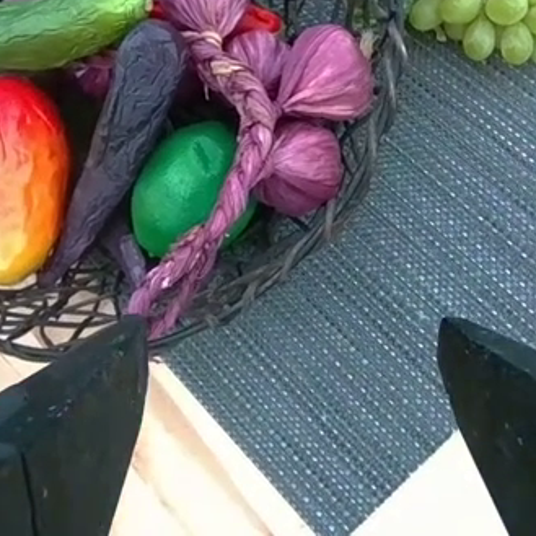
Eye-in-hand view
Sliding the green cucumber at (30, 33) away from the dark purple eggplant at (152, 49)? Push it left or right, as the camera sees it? left
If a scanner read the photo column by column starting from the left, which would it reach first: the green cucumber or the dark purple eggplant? the green cucumber
